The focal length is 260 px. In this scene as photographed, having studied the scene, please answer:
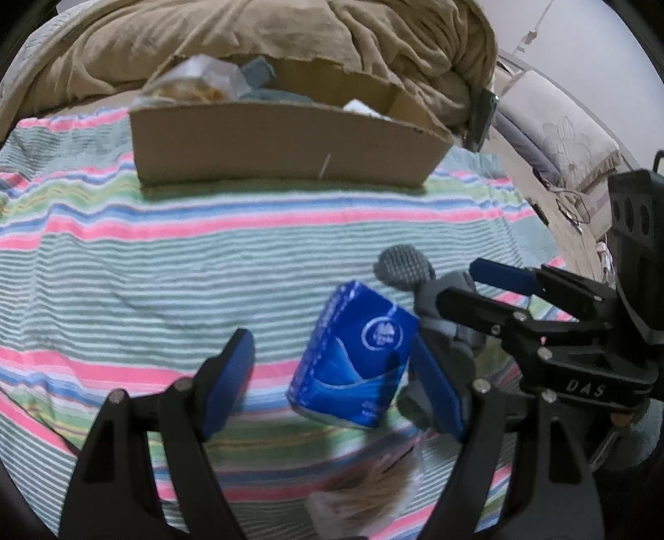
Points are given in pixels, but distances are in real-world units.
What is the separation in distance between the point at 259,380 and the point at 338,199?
13.8cm

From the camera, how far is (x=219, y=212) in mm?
156

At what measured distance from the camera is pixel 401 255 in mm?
161

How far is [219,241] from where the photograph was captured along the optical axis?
14.3 cm

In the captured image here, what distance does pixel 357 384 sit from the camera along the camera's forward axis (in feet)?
0.402

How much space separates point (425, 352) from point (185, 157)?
0.182 m

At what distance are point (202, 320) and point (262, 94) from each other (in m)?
0.203

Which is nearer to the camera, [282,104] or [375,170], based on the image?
[282,104]

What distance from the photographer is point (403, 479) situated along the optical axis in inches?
4.27

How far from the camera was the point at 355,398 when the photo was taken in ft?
0.395

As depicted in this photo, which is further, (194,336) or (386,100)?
(386,100)

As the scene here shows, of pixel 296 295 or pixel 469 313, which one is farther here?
pixel 296 295

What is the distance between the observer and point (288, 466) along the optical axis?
0.106 m

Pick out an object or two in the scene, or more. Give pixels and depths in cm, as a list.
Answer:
- striped cloth (166, 266): 12.5 cm
- blue tissue pack (357, 353): 12.7 cm
- cardboard box (282, 146): 15.9 cm

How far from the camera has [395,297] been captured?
163 mm

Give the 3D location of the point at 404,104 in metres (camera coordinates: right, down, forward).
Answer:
(0.087, -0.189, 0.237)

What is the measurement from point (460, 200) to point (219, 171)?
0.240 metres

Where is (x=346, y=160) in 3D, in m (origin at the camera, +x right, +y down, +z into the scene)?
(0.014, -0.085, 0.186)
